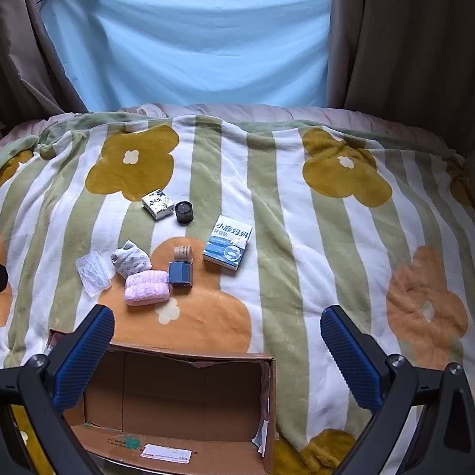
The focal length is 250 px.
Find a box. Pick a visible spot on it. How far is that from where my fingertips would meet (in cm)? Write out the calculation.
Where the fingertips would meet: at (217, 307), depth ≈ 12.9 cm
Box: at (225, 246), depth ≈ 43.5 cm
Forward = object depth - fingertip depth = 43.5 - 12.9 = 30.6 cm
Right of the fingertips ≈ 1.7 cm
Down from the fingertips ≈ -2.5 cm
Distance = sqrt(forward^2 + right^2 + down^2) = sqrt(30.6^2 + 1.7^2 + (-2.5)^2) = 30.7 cm
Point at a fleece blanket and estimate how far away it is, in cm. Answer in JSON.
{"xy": [370, 224], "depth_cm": 45.3}
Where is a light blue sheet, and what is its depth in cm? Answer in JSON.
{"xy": [136, 34], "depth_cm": 64.7}
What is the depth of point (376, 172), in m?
0.53
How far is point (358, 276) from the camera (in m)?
0.39
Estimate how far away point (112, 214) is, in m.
0.51
